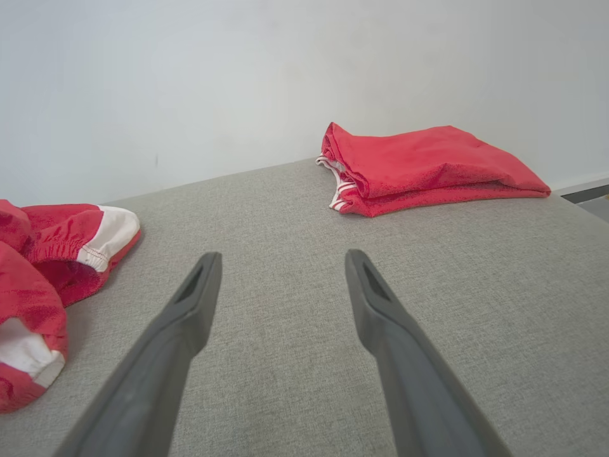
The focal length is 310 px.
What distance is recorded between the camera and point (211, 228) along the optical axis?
1.034 ft

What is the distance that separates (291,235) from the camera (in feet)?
0.951

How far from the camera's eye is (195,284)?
0.095 m

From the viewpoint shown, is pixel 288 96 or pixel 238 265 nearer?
pixel 238 265

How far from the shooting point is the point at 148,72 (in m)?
0.525

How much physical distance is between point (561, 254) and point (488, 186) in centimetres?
9.9

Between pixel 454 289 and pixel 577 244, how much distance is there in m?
0.121

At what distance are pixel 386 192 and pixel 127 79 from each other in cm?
48.5

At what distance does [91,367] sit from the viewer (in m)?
0.190

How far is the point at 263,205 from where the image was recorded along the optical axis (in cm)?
34.5

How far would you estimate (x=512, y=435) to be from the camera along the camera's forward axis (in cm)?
14.1

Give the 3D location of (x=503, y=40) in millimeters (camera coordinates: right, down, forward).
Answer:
(378, -357, 614)

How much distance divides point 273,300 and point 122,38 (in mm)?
518

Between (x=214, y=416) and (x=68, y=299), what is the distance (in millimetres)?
169

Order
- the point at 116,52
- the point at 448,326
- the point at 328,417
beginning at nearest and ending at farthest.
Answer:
the point at 328,417
the point at 448,326
the point at 116,52

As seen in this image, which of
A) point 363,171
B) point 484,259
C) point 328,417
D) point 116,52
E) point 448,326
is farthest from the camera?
point 116,52

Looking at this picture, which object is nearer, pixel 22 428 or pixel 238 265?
pixel 22 428

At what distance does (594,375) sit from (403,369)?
172 mm

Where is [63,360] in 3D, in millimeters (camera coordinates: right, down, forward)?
(-158, 86, 189)

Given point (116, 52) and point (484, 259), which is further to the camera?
point (116, 52)

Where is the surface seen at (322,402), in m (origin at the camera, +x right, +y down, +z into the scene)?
(0.010, 0.095, 0.162)

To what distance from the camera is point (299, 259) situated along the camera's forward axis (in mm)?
259

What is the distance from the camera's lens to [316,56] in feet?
1.856
